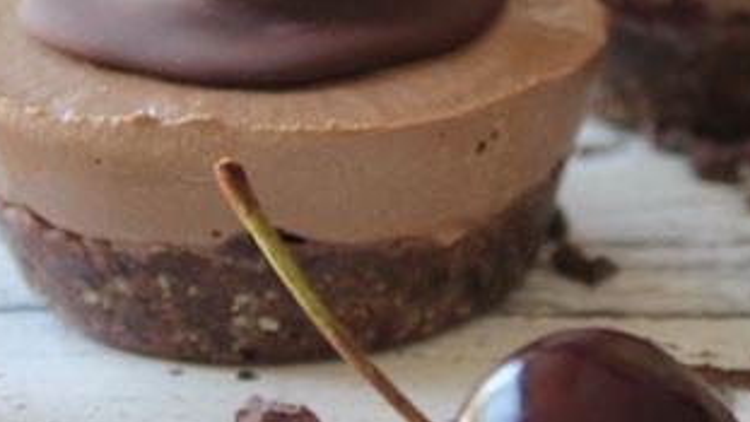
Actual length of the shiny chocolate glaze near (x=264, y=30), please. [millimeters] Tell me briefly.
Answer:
About 42mm, I think.
